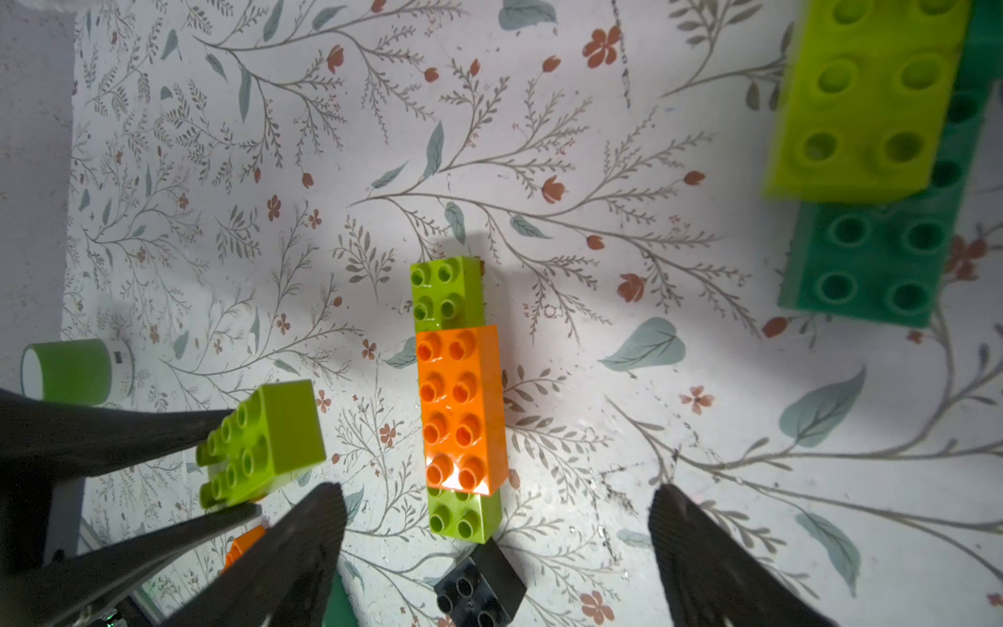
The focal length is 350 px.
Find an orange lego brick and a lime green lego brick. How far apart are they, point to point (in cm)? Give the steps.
Orange lego brick: pixel (457, 356), depth: about 14.4 cm
Lime green lego brick: pixel (266, 442), depth: about 12.2 cm
Difference across the image: about 6.9 cm
Depth difference = 14.4 - 12.2 = 2.2 cm
Straight-line distance = sqrt(difference across the image^2 + depth difference^2) = sqrt(6.9^2 + 2.2^2) = 7.2 cm
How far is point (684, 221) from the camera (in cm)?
14.5
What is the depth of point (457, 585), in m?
0.167
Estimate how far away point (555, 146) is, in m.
0.167
